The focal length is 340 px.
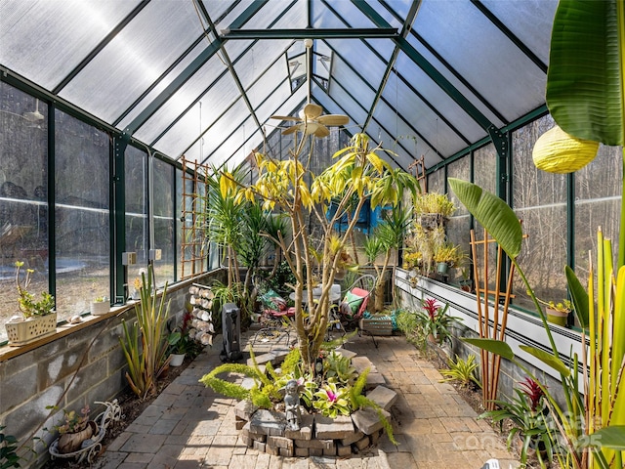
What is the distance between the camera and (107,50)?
8.66ft

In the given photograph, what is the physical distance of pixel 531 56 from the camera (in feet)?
8.59

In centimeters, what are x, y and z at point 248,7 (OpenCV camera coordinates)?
(-66, -236, 354)

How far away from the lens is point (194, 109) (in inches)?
168

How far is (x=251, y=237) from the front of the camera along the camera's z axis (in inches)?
242

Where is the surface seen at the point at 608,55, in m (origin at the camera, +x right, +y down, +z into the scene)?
(1.00, -0.61, 1.15)

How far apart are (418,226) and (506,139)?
1.70m

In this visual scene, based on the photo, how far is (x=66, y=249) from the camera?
8.83ft

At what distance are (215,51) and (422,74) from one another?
2362 millimetres

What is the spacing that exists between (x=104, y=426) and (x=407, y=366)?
304 centimetres

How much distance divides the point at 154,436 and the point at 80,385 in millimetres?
685

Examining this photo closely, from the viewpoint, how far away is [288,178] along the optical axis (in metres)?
2.74

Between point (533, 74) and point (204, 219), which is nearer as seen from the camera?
point (533, 74)

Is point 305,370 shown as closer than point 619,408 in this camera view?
No

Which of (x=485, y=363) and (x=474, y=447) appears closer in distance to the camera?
(x=474, y=447)

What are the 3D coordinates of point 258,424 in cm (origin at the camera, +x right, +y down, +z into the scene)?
(-39, 138, 248)

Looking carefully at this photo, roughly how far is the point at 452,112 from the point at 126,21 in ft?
11.5

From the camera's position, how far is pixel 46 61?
2.29 m

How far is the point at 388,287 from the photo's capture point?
6949 mm

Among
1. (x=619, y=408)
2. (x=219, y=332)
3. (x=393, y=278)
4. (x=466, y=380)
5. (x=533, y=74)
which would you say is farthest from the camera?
(x=393, y=278)

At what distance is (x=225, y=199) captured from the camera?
5.21 metres

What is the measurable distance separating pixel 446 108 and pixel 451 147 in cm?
80

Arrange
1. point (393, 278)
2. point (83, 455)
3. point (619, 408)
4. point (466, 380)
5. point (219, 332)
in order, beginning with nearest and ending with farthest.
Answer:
point (619, 408), point (83, 455), point (466, 380), point (219, 332), point (393, 278)
